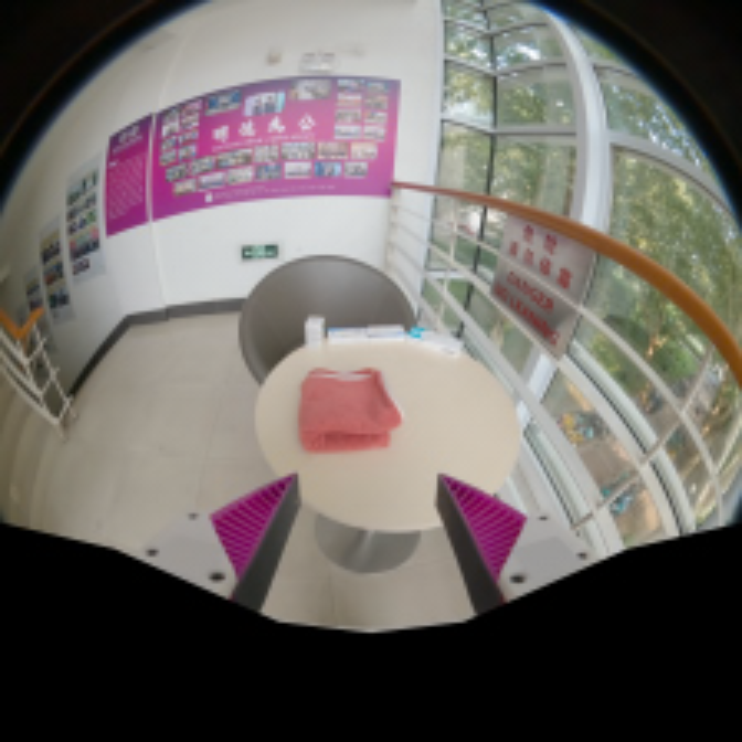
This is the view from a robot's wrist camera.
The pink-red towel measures 18.5 centimetres across.
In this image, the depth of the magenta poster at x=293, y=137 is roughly 167.1 centimetres.
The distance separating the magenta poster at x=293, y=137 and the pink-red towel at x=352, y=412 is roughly 231.8 centimetres.
